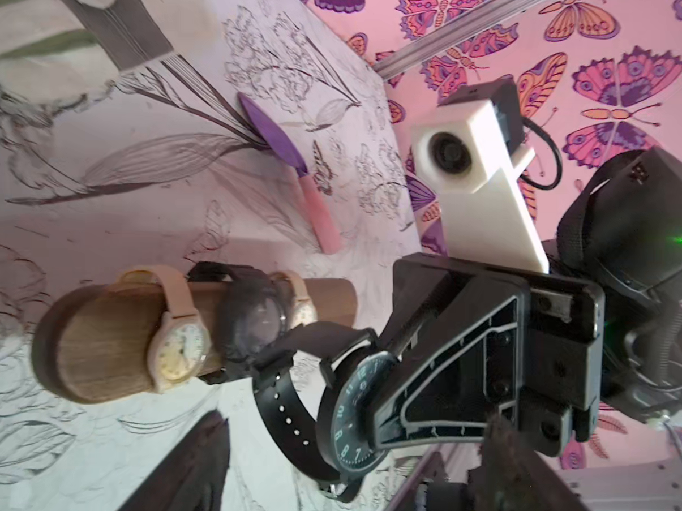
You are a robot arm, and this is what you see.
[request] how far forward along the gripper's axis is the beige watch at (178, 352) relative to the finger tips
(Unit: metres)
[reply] 0.082 metres.
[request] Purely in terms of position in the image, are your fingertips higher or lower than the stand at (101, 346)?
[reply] Lower.
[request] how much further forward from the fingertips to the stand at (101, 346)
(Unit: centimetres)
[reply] 6.5 centimetres.
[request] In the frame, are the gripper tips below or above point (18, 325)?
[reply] Below.
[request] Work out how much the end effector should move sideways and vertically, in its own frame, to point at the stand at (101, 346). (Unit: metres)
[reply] 0.113 metres left, 0.036 metres down.
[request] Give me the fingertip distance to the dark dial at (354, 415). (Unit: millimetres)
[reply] 39 millimetres.
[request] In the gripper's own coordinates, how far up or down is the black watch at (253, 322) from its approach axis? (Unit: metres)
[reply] 0.067 metres down.
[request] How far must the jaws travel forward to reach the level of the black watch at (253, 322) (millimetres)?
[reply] 115 millimetres.
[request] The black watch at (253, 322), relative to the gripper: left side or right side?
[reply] Left.
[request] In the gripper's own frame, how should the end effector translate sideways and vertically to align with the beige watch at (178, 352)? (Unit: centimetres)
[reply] 9.1 centimetres left, 5.6 centimetres down.
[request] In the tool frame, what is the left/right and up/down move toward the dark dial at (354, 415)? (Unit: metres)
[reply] 0.001 metres left, 0.028 metres down.
